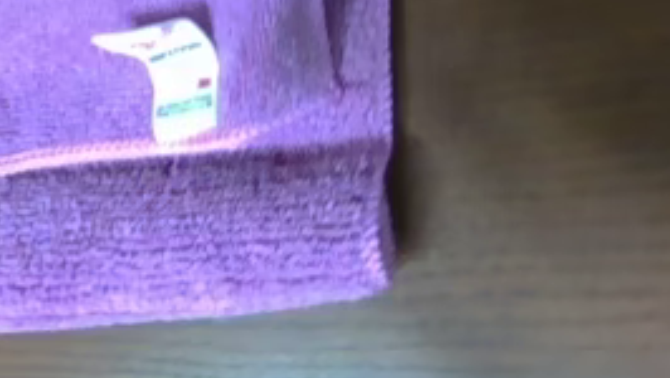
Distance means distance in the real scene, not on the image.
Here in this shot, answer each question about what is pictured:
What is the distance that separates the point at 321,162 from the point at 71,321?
7.4 centimetres

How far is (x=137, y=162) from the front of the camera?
19.8 centimetres

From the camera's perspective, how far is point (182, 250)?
189 mm

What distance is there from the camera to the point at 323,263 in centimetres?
18.5

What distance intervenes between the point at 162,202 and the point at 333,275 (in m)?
0.044

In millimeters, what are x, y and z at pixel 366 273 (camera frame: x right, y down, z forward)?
(6, 18, 183)

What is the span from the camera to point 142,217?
191 mm

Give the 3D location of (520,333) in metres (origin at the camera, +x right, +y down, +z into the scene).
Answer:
(0.039, 0.031, 0.186)

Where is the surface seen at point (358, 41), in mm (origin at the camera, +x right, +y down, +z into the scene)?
(5, -34, 190)

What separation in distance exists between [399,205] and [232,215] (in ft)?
0.126

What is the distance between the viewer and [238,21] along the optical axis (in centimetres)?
18.5

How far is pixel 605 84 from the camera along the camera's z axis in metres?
0.183

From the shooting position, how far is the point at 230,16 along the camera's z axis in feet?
0.608

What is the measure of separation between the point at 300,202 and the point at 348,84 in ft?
0.097

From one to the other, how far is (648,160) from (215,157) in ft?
0.307

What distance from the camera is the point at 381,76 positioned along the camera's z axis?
19.0 centimetres

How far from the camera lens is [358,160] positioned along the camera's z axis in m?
0.187

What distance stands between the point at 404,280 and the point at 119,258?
0.217 feet
